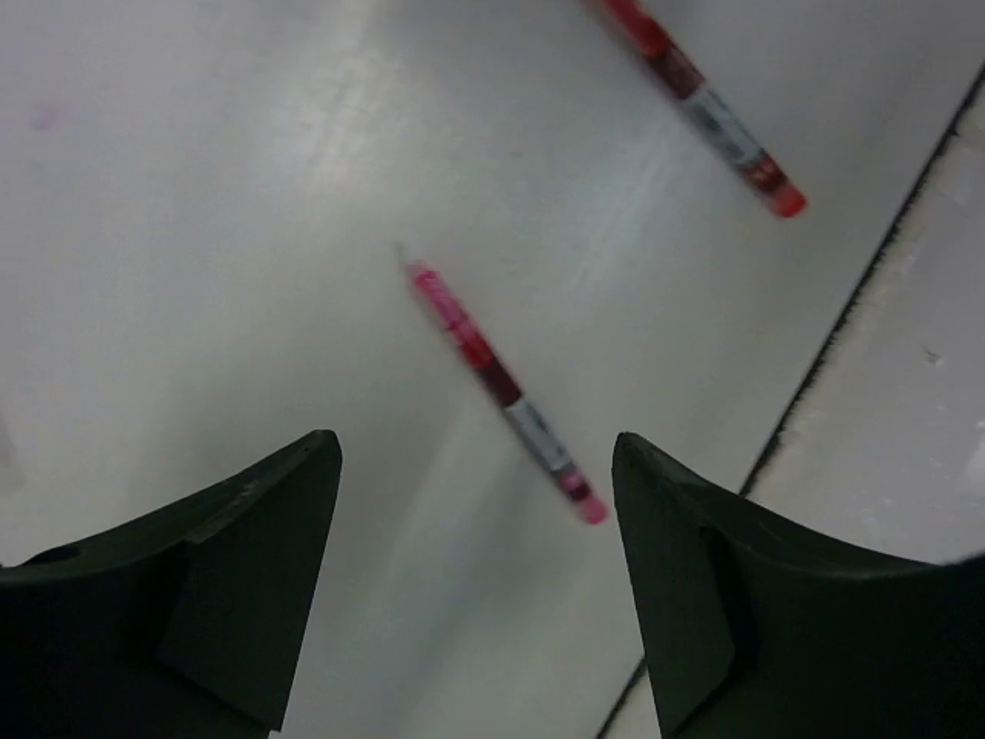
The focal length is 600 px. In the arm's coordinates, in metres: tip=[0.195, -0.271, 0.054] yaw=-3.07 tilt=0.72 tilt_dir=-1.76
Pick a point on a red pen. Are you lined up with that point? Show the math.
Red pen: at (456, 322)
Where the gripper would land if lowered vertically: (444, 394)
Gap right in the image ~ 0.004 m
Gap up in the image ~ 0.025 m
Image right, in the arm's axes = (cos(yaw), sin(yaw)) = (cos(-3.07), sin(-3.07)) = (-0.997, -0.072)
Image up, in the arm's axes = (-sin(yaw), cos(yaw)) = (0.072, -0.997)
Move = gap right * image right + gap up * image up = 0.004 * (-0.997, -0.072) + 0.025 * (0.072, -0.997) = (-0.002, -0.025) m
Target = tip + move = (0.195, -0.271) + (-0.002, -0.025) = (0.193, -0.296) m
Distance to move = sqrt((-0.002)**2 + (-0.025)**2) = 0.025 m
Lined up (within 0.02 m)? 0.025 >= 0.02, so no
